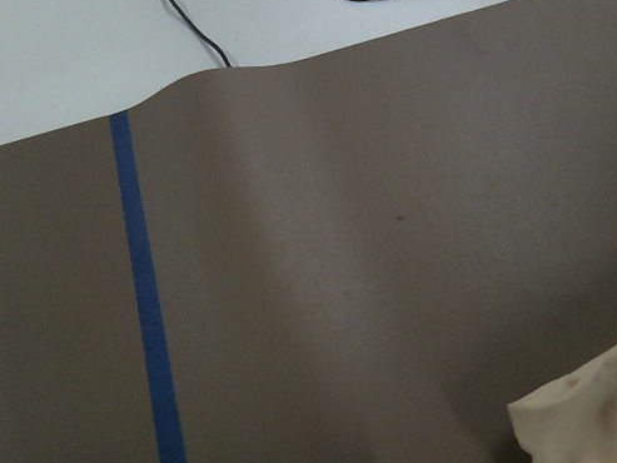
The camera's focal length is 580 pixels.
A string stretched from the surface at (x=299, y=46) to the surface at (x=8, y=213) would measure 275 millimetres.
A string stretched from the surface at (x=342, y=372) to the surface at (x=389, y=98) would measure 148 millimetres.
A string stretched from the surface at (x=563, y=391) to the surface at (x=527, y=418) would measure 16 millimetres.
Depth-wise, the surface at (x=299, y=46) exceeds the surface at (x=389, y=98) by 177 millimetres.
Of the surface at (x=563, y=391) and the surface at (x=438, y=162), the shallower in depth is the surface at (x=563, y=391).
